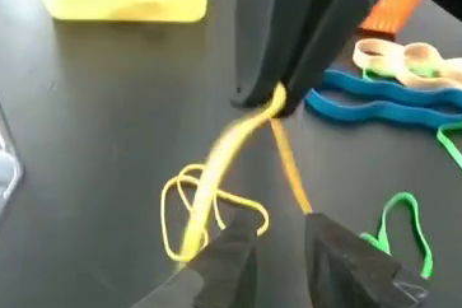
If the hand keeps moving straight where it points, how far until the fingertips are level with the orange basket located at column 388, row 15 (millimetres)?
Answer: 365 millimetres.
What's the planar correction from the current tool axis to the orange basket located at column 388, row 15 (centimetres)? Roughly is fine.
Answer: Right 14 centimetres; up 5 centimetres.
